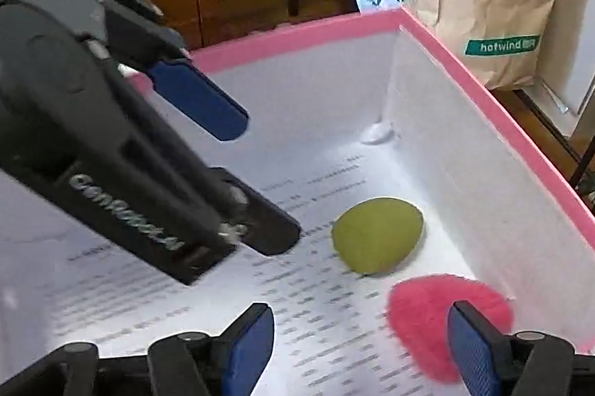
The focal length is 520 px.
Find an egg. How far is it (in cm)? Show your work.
Location: (378, 235)
Edge pixels: (344, 262), (414, 205)
Size in pixels = √((414 − 344)² + (262 − 205)²) = 90 px
Real size ≈ 5.1 cm
Depth = focal length × real size / size in pixels = 520 × 5.1 / 90 = 29.5 cm
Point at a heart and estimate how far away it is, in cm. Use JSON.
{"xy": [423, 322], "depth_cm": 25.5}
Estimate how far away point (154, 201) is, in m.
0.115
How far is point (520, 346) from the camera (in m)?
0.101
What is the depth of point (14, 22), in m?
0.099
